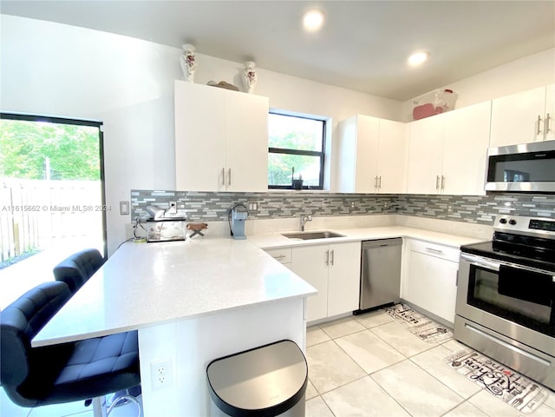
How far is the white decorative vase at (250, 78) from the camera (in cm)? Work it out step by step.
Edge pixels: (250, 60), (250, 93)
Real span ≈ 32.0 cm
Span in the image = 93 − 60 = 33 px
Focal length ≈ 230 px
Depth = focal length × real span ÷ span in the image = 230 × 32.0 ÷ 33 = 223.0 cm
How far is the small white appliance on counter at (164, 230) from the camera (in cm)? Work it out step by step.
Edge pixels: (146, 231), (186, 229)
Real span ≈ 36.8 cm
Span in the image = √((186 − 146)² + (231 − 229)²) = 40 px
Depth = focal length × real span ÷ span in the image = 230 × 36.8 ÷ 40 = 211.6 cm
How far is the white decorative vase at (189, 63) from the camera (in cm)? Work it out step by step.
Edge pixels: (188, 43), (188, 81)
Real span ≈ 34.0 cm
Span in the image = 81 − 43 = 38 px
Depth = focal length × real span ÷ span in the image = 230 × 34.0 ÷ 38 = 205.8 cm
